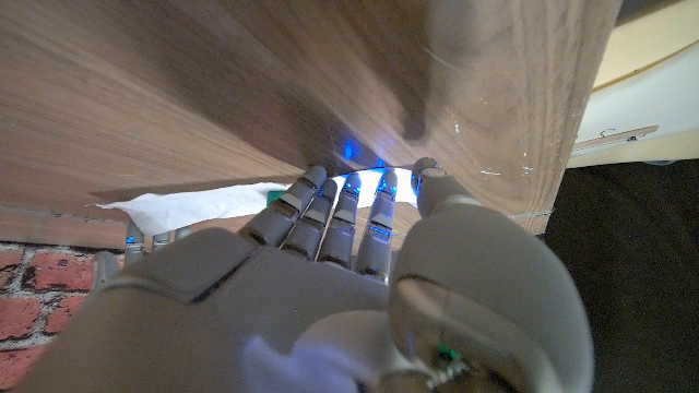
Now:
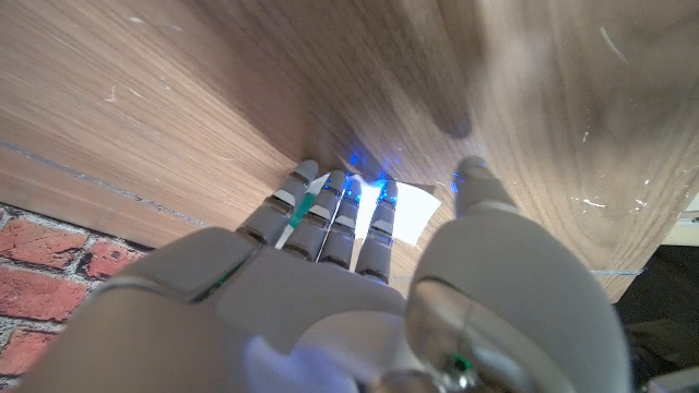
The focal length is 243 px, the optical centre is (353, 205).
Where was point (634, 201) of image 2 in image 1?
[521, 168]
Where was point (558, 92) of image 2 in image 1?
[415, 99]
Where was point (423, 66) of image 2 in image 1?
[277, 90]
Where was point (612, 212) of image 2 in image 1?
[508, 177]
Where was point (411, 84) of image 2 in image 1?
[274, 105]
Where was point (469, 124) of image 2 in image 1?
[348, 130]
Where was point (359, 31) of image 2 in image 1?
[194, 67]
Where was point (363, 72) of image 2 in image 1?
[220, 100]
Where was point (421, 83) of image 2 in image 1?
[283, 103]
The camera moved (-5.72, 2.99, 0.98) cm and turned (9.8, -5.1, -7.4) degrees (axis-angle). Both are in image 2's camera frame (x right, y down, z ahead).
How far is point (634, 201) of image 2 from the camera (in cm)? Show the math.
In image 1: (521, 168)
Lens distortion: small
Corrected for the turn = (521, 168) rotated by (-9.8, 5.1, 7.4) degrees = (555, 233)
Disparity in x = 555 - 634 = -79 px
Pixels from centre = 555 - 353 = 202 px
Depth = (focal length * move right - pixels from centre * move ahead) / disparity = (243 * (-5.72) - 202 * 0.98) / (-79) = (-1389.96 - 197.96) / (-79) = -1587.92 / (-79) = 20.1 cm
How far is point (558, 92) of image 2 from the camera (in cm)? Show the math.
In image 1: (415, 99)
Lens distortion: small, but non-square pixels can throw off triangulation
Depth ~ 12.9 cm
